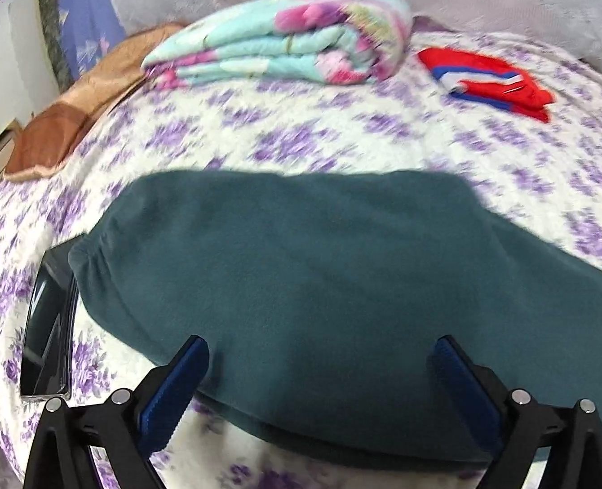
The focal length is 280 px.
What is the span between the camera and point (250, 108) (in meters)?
0.30

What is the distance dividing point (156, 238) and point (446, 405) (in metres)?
0.19

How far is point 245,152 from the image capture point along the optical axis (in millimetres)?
244

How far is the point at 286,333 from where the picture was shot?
0.422 ft

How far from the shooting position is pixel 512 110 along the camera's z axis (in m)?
0.30

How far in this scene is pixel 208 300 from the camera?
0.14 metres

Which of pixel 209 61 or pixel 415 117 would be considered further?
pixel 209 61

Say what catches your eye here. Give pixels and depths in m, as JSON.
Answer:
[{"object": "bed", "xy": [323, 147], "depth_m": 0.226}, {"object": "teal pants", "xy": [323, 291], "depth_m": 0.141}]

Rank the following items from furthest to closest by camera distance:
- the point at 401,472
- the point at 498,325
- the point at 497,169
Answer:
the point at 497,169
the point at 498,325
the point at 401,472

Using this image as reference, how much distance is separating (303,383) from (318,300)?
0.141ft

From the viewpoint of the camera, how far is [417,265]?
0.483 ft

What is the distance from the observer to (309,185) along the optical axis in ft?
0.60

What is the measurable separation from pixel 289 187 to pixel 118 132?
0.32 metres

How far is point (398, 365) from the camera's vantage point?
0.374ft

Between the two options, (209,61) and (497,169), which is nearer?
(497,169)

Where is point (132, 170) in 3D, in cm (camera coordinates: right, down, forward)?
(-18.5, -8.3, 25.4)

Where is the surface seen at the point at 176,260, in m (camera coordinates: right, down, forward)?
(-0.076, 0.009, 0.155)

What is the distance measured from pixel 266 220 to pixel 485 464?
0.608 feet
